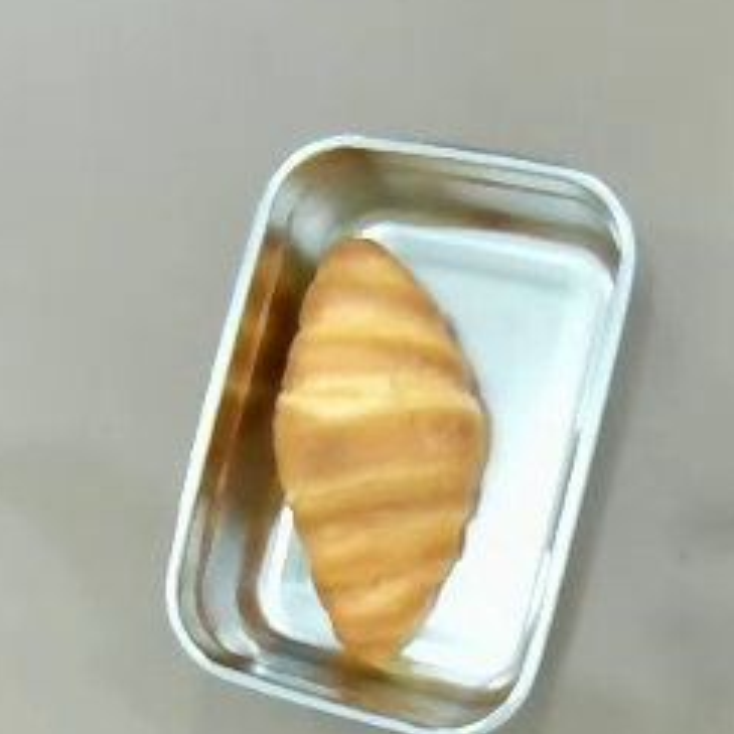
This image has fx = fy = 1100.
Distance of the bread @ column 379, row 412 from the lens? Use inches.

About 13.8 in from the camera.

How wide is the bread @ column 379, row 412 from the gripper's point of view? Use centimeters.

It measures about 7.0 cm.

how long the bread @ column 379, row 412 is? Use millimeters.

About 142 mm.

